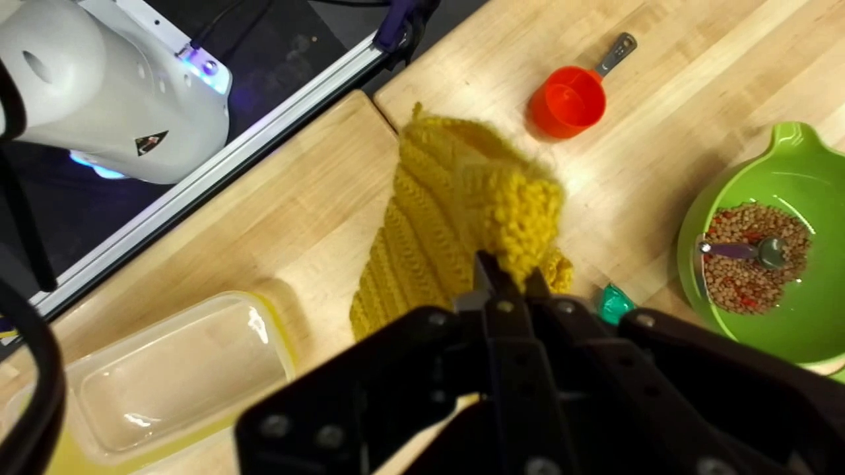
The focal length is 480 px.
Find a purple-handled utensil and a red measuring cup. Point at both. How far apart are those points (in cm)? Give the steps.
Purple-handled utensil: pixel (729, 249), depth ~ 46.8 cm
Red measuring cup: pixel (570, 101), depth ~ 48.9 cm
Gap across the image ~ 21.0 cm
Depth gap = 48.9 - 46.8 = 2.1 cm
Straight-line distance = sqrt(gap across the image**2 + depth gap**2) = sqrt(21.0**2 + 2.1**2) = 21.1 cm
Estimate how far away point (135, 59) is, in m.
0.395
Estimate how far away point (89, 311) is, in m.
0.474
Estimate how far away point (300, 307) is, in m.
0.482
